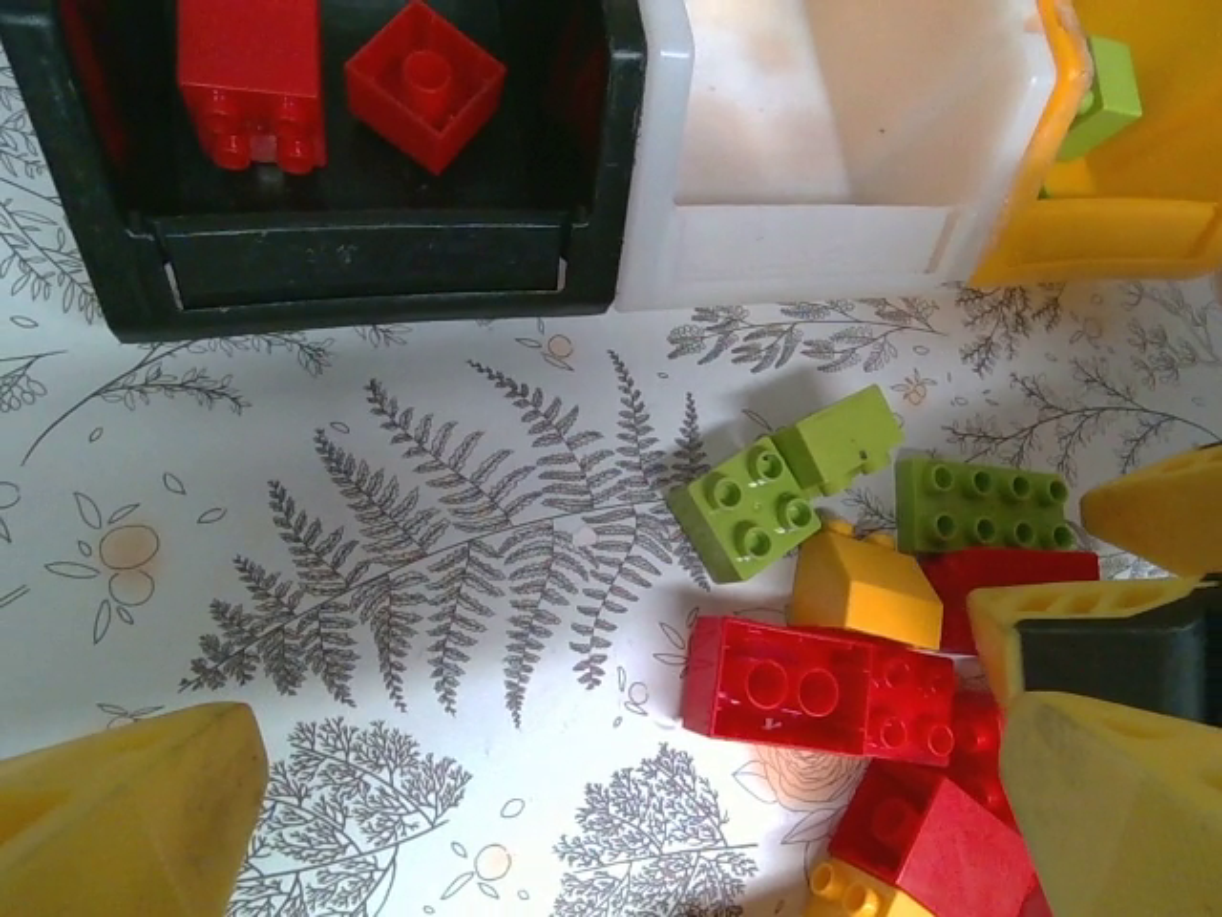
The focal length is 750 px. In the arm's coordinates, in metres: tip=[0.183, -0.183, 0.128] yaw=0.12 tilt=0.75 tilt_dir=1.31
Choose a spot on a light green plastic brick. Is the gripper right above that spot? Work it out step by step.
Light green plastic brick: at (846, 440)
Spot straight below the gripper: (490, 685)
Gap right in the image: about 0.096 m
Gap up in the image: about 0.066 m
Image right, in the arm's axes = (cos(yaw), sin(yaw)) = (cos(0.12), sin(0.12)) = (0.993, 0.120)
Image up, in the arm's axes = (-sin(yaw), cos(yaw)) = (-0.120, 0.993)
Move = gap right * image right + gap up * image up = 0.096 * (0.993, 0.120) + 0.066 * (-0.120, 0.993) = (0.087, 0.077) m
Goal = tip + move = (0.183, -0.183) + (0.087, 0.077) = (0.270, -0.106) m
Distance to move = sqrt(0.087^2 + 0.077^2) = 0.116 m
Lined up (within 0.02 m)? 0.116 >= 0.02, so no
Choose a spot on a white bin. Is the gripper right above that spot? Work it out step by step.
White bin: at (829, 148)
Spot straight below the gripper: (490, 685)
Gap right in the image: about 0.119 m
Gap up in the image: about 0.186 m
Image right, in the arm's axes = (cos(yaw), sin(yaw)) = (cos(0.12), sin(0.12)) = (0.993, 0.120)
Image up, in the arm's axes = (-sin(yaw), cos(yaw)) = (-0.120, 0.993)
Move = gap right * image right + gap up * image up = 0.119 * (0.993, 0.120) + 0.186 * (-0.120, 0.993) = (0.096, 0.199) m
Goal = tip + move = (0.183, -0.183) + (0.096, 0.199) = (0.279, 0.016) m
Distance to move = sqrt(0.096^2 + 0.199^2) = 0.221 m
Lined up (within 0.02 m)? 0.221 >= 0.02, so no
